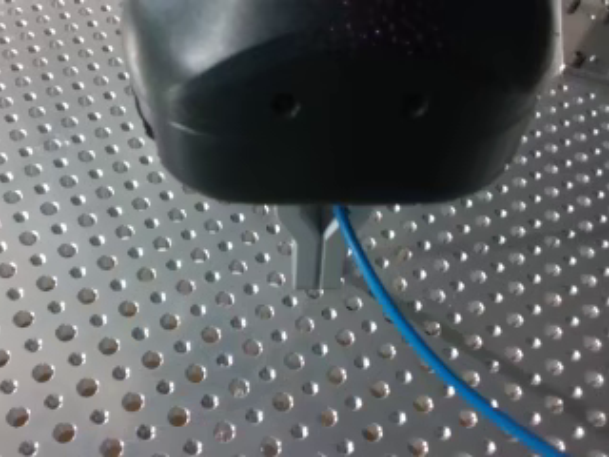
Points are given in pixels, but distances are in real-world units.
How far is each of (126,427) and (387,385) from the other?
0.377 feet

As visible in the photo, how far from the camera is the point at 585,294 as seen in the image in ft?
1.03

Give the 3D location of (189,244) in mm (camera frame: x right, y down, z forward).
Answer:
(-58, 8, 290)

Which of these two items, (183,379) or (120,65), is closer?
(183,379)

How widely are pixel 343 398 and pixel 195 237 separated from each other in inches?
4.30

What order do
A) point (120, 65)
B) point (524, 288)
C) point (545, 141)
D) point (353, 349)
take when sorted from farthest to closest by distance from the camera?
point (545, 141)
point (120, 65)
point (524, 288)
point (353, 349)

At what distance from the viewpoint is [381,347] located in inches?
10.83

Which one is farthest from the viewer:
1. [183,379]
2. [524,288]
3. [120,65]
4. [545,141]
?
[545,141]

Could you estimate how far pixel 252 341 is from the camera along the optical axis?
0.27 metres

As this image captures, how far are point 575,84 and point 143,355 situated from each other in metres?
0.36

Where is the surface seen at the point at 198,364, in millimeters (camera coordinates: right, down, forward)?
(-47, 60, 253)

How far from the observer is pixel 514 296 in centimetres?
30.6

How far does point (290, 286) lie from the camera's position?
11.25 inches

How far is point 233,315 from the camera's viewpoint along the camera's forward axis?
270 mm

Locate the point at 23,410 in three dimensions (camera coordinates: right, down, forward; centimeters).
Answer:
(-11.4, 7.4, 22.9)

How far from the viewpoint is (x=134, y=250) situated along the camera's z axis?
0.28 meters

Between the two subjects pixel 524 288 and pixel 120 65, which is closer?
pixel 524 288

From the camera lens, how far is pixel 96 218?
0.29 m

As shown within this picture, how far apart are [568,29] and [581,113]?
0.322ft

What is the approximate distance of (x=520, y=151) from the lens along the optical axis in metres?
0.38

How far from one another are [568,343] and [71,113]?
295 mm

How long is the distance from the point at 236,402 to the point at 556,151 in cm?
26.5
